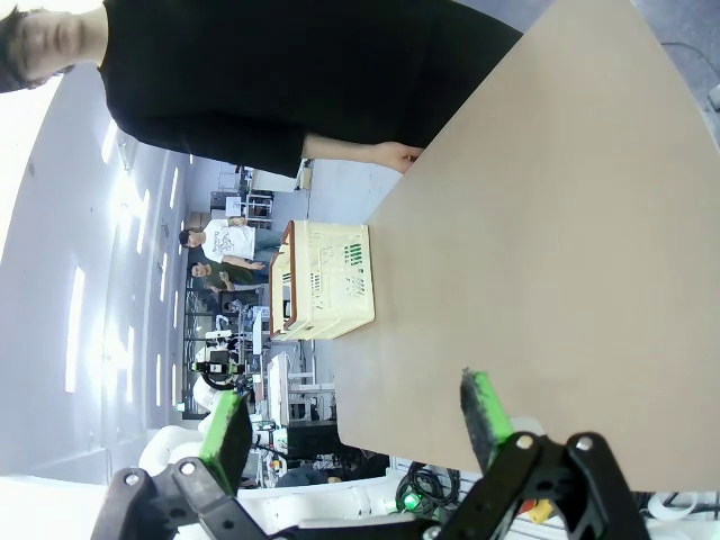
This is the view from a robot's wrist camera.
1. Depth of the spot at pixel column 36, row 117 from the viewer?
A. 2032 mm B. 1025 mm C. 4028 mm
A. 2032 mm
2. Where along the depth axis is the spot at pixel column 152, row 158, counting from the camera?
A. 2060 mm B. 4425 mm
B. 4425 mm
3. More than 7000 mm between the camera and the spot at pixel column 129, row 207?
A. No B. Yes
A. No
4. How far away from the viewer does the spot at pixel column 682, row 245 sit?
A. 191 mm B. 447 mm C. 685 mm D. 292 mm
D. 292 mm
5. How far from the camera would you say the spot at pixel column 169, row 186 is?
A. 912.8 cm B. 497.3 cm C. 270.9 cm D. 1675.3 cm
B. 497.3 cm
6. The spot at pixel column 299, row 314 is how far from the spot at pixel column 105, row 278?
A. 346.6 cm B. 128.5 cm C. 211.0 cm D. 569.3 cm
A. 346.6 cm
